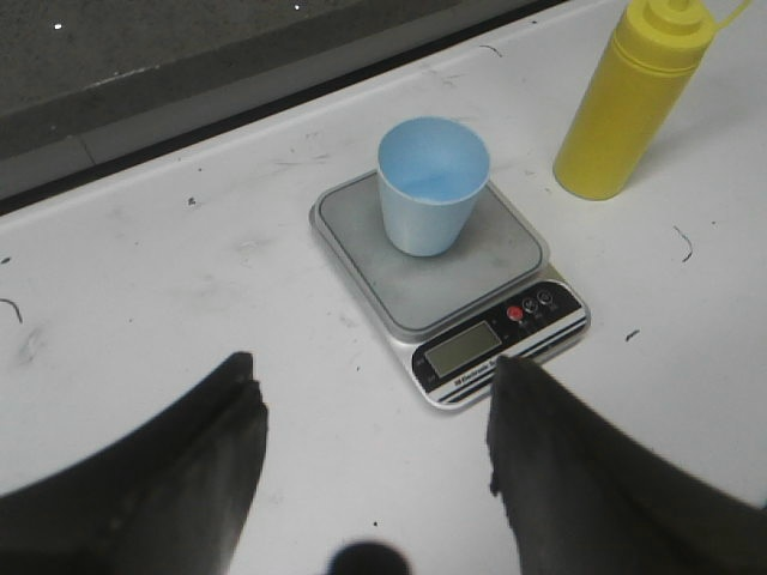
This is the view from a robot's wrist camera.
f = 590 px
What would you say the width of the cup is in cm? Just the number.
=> 7
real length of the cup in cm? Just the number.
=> 10
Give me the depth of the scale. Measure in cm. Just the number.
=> 43
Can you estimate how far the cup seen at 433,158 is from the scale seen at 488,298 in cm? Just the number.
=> 11
